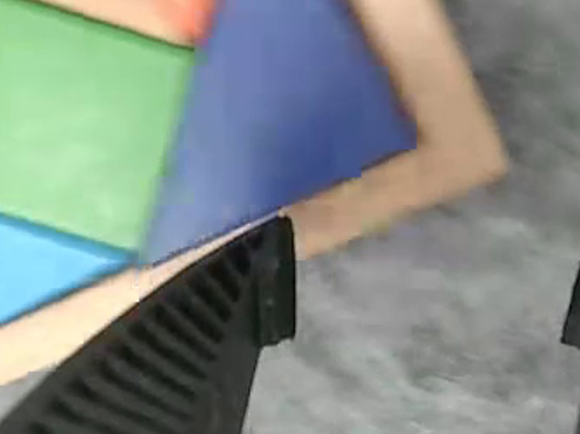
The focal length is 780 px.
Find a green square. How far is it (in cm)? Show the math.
Location: (68, 99)
Edge pixels: (28, 219), (88, 17)
Span in pixels = sqrt((88 - 28)^2 + (219 - 17)^2) = 211 px
Real span ≈ 3.6 cm
Depth = focal length * real span / span in pixels = 780 * 3.6 / 211 = 13.3 cm
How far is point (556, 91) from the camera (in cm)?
13.1
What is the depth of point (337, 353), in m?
0.146
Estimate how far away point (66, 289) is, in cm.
13.4
